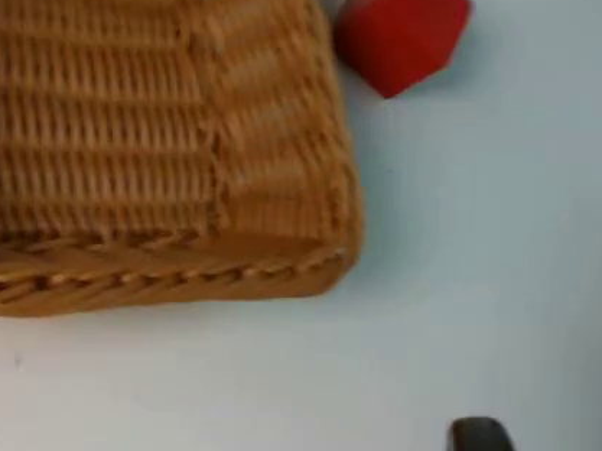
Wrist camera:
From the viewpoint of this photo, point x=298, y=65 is 37.0 cm away.
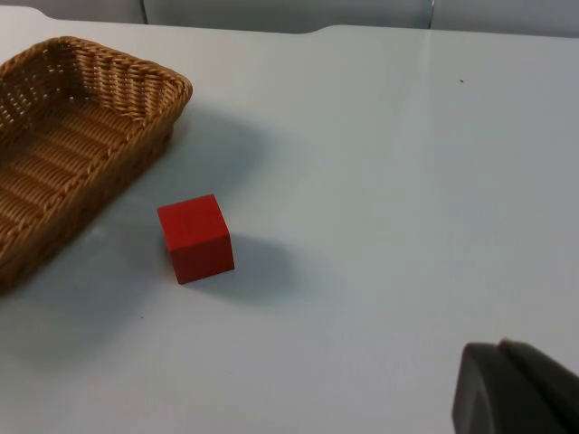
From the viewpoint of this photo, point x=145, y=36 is 72.0 cm away.
